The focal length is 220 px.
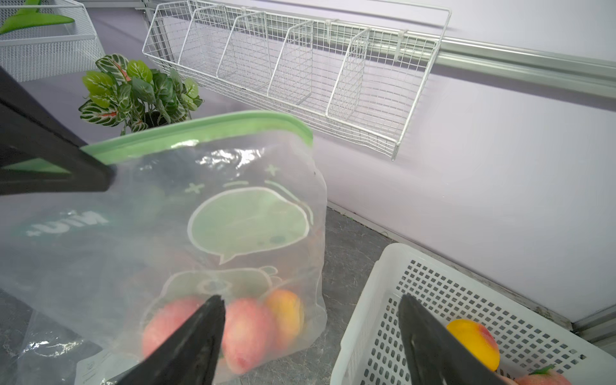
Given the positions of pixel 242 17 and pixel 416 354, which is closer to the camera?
pixel 416 354

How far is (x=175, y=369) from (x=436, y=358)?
8.0 cm

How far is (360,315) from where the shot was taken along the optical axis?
0.31 m

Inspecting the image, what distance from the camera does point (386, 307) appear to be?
42.2 cm

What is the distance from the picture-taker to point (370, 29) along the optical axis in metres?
0.34

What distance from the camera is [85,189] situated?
0.11 m

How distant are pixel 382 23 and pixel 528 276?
20.61 inches

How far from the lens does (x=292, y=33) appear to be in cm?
41.8

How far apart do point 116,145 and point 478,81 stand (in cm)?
43.9

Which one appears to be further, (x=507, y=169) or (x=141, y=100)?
(x=141, y=100)

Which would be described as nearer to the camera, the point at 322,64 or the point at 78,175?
the point at 78,175

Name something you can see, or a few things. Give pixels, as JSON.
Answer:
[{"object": "green zipper", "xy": [206, 128]}]

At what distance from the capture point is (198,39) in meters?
0.59

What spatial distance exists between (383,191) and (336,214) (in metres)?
0.14

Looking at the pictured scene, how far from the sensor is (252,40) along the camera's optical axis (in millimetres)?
484

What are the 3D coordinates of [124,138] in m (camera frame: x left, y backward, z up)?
(0.093, -0.109, 0.023)

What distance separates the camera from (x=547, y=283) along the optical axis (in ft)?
1.36

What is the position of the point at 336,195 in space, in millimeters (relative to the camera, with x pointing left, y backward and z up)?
(-75, -600, -20)
